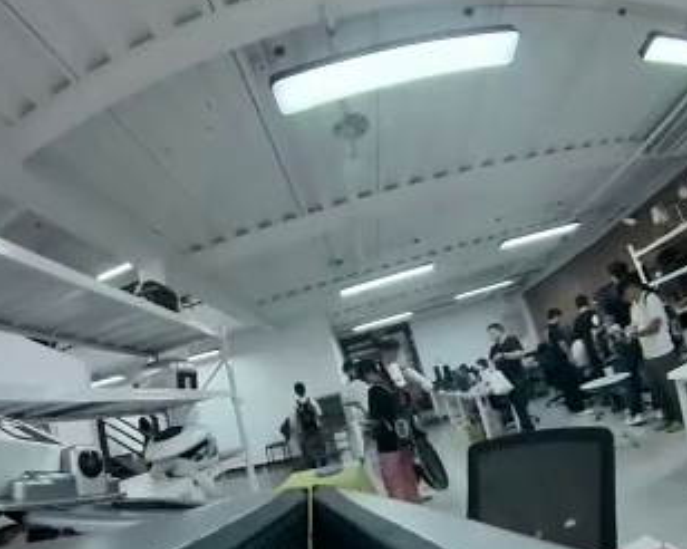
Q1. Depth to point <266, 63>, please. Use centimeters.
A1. around 162.8 centimeters

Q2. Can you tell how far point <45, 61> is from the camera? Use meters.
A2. around 1.102 meters

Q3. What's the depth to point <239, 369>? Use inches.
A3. around 180.7 inches

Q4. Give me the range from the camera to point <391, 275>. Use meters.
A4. around 4.112 meters

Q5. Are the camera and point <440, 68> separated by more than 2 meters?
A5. no

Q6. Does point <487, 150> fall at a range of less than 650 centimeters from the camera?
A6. yes

